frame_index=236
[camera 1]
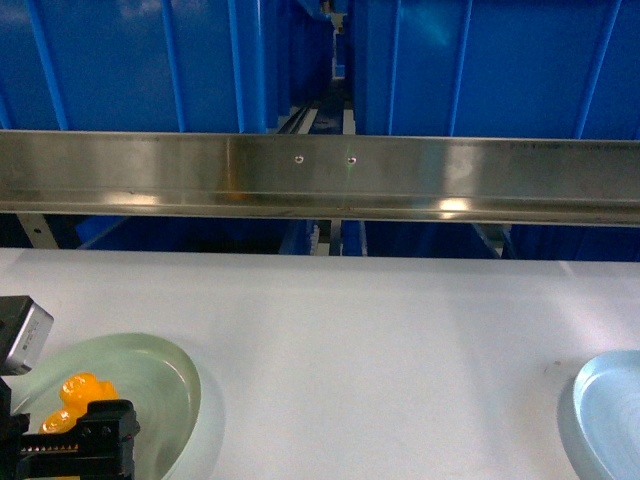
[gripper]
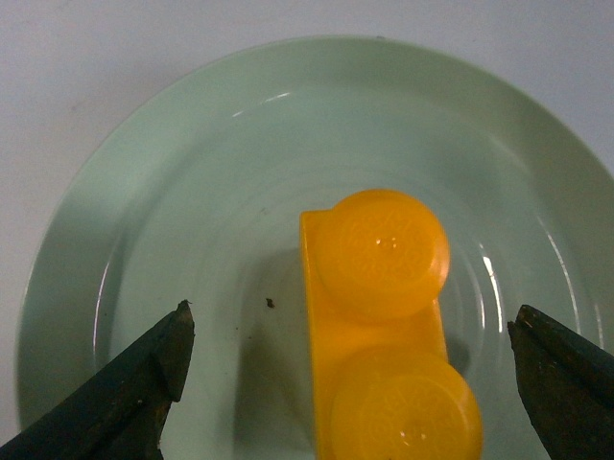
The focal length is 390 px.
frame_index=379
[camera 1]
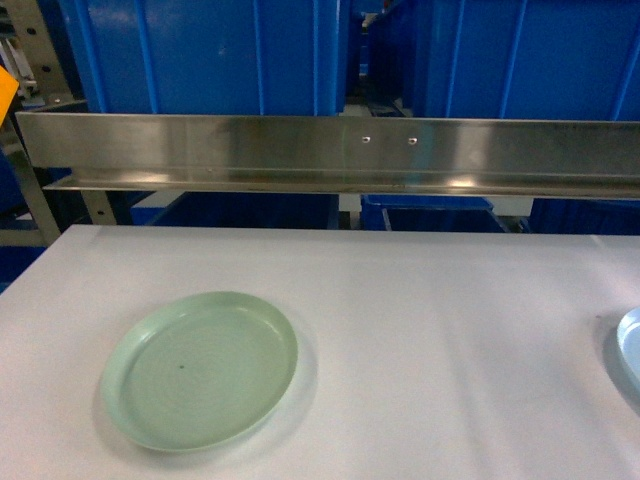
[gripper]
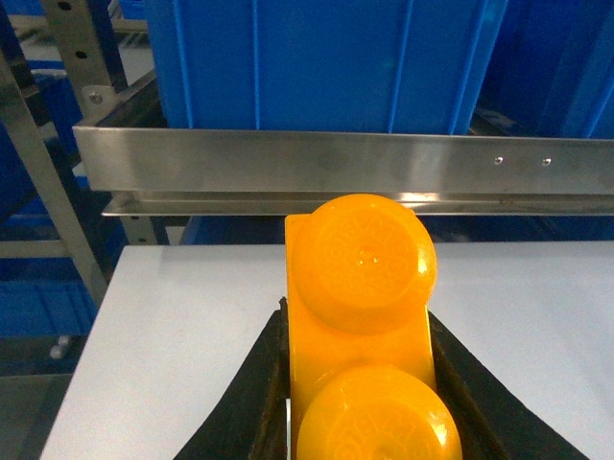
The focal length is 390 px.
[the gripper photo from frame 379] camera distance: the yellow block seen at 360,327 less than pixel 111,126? yes
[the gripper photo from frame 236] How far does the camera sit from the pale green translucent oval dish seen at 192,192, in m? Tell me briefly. Looks like 0.130 m.
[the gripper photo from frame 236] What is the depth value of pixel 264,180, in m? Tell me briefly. About 0.133 m.
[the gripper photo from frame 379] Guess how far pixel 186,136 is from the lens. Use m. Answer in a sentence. Pixel 186,136 sits about 0.363 m away.
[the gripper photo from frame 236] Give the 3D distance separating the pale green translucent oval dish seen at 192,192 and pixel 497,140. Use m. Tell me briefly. About 0.107 m apart.
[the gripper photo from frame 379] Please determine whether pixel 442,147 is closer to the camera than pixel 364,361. no
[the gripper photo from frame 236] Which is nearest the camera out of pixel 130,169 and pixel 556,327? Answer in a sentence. Pixel 556,327 is in front.
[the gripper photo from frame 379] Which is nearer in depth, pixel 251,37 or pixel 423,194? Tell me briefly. Pixel 251,37, I think.
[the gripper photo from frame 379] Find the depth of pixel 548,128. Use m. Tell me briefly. 0.438 m from the camera.
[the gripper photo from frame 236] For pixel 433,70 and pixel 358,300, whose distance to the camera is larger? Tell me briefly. Pixel 433,70, by depth.
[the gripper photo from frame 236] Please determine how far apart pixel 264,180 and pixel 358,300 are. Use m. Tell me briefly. Roughly 0.072 m in a straight line.
